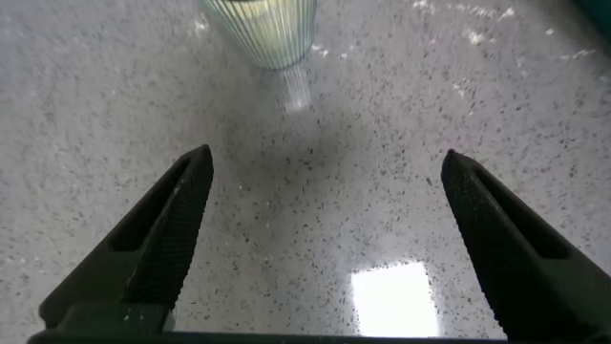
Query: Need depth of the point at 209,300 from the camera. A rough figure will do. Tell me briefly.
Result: 254 mm or so.
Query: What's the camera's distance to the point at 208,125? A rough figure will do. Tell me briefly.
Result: The point at 208,125 sits about 270 mm away.
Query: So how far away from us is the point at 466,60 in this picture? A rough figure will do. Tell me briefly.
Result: Approximately 257 mm.
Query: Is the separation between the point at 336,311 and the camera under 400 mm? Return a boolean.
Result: True
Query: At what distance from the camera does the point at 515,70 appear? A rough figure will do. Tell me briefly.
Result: Roughly 254 mm.
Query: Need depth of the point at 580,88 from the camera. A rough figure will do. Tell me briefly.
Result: Roughly 249 mm.
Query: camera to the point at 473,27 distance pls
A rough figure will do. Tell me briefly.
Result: About 259 mm.
